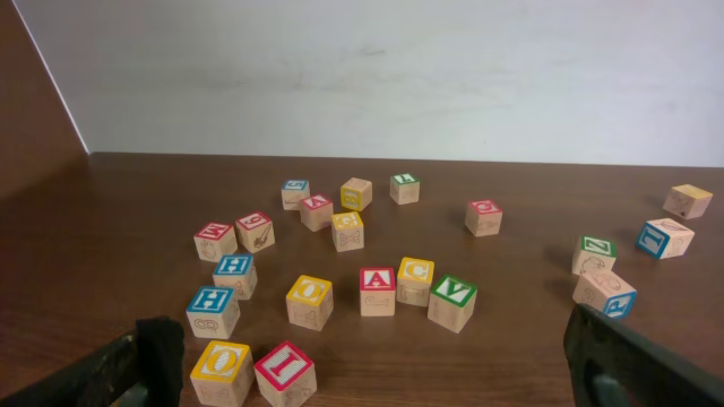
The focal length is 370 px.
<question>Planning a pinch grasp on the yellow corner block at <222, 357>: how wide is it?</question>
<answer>Close to 3.0 centimetres.</answer>
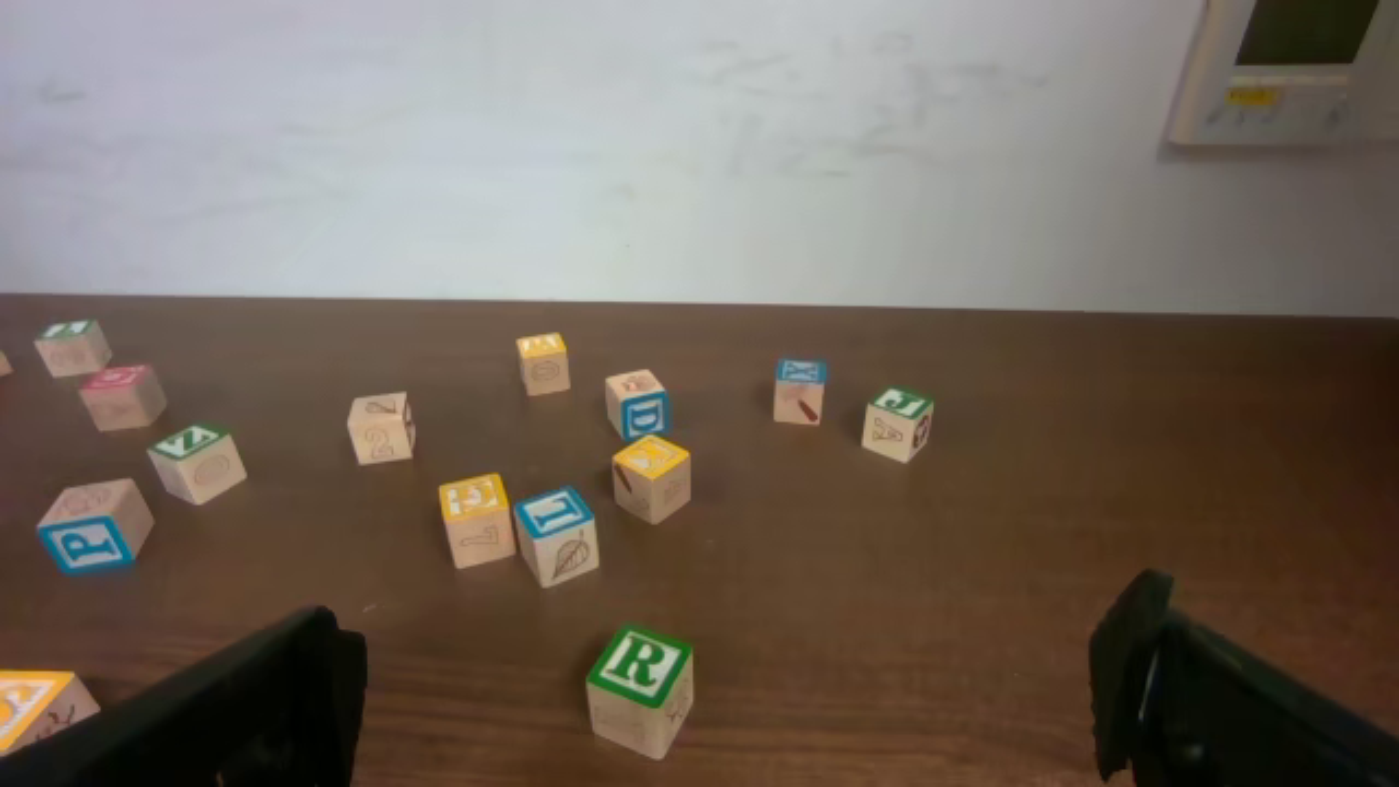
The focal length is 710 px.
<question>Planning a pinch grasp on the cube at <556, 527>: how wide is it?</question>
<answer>Close to 3.5 centimetres.</answer>
